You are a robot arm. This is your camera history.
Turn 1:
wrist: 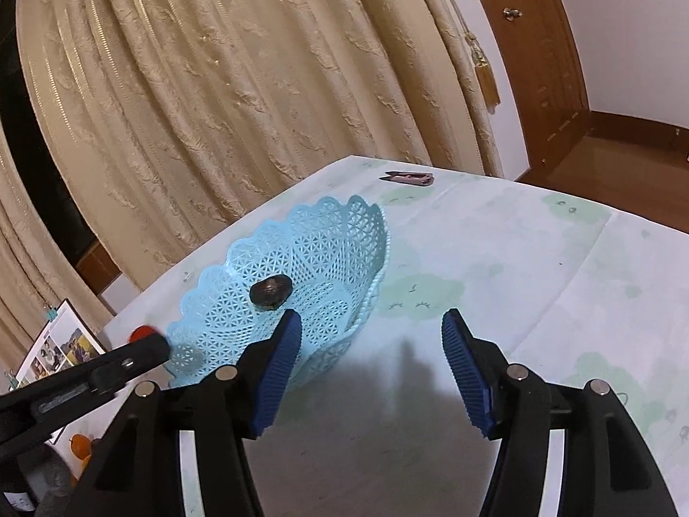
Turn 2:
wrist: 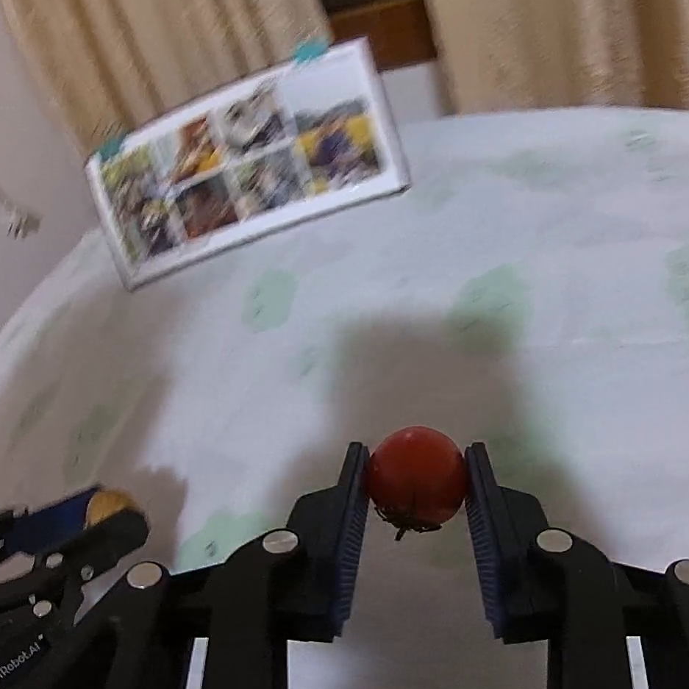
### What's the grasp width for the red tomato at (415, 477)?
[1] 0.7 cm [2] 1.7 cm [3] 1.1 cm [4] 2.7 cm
4

